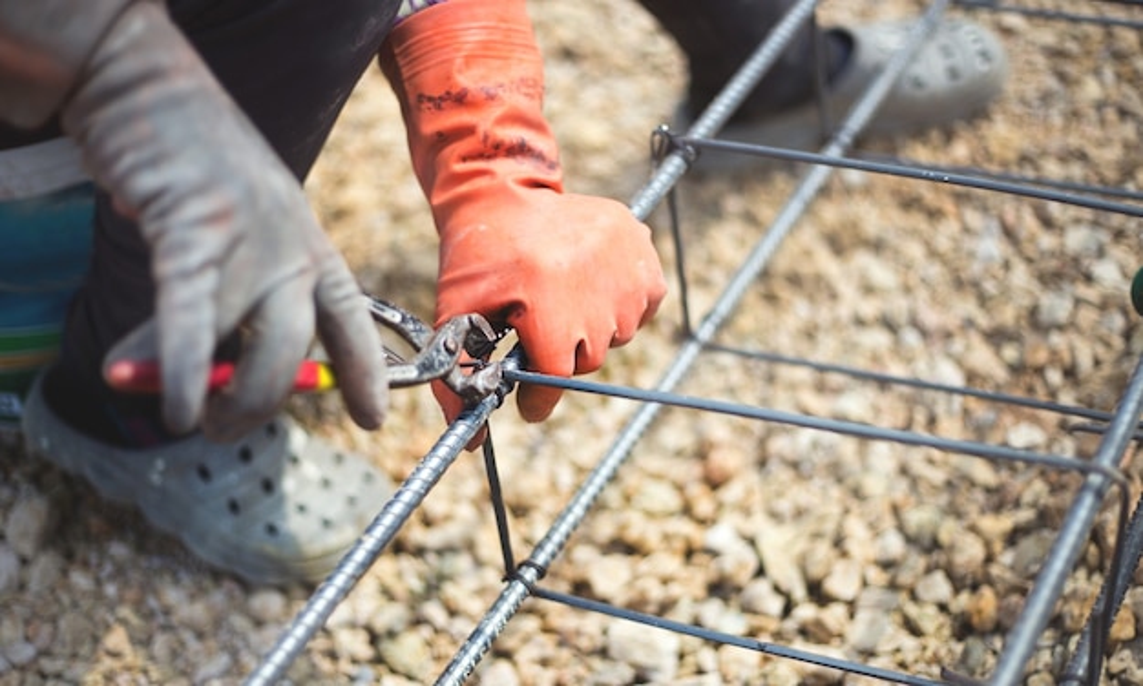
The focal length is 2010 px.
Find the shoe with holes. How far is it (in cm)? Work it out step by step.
Pixel: (232, 493)
Endpoints: (28, 446), (367, 522)
Apparent span = sqrt((367 - 28)**2 + (522 - 446)**2) = 347 px
Physical span ~ 20.7 cm
Depth = focal length * physical span / apparent span = 2010 * 20.7 / 347 = 119.9 cm
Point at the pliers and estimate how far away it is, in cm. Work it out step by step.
Pixel: (398, 369)
Endpoints: (114, 380), (493, 347)
Apparent span = sqrt((493 - 114)**2 + (380 - 347)**2) = 380 px
Physical span ~ 17.9 cm
Depth = focal length * physical span / apparent span = 2010 * 17.9 / 380 = 94.7 cm
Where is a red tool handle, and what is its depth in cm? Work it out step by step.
Pixel: (218, 376)
Endpoints: (106, 376), (333, 376)
Apparent span = 333 - 106 = 227 px
Physical span ~ 8.9 cm
Depth = focal length * physical span / apparent span = 2010 * 8.9 / 227 = 78.8 cm
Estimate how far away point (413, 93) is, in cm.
109.5
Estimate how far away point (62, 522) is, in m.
1.22
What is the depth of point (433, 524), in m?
1.24
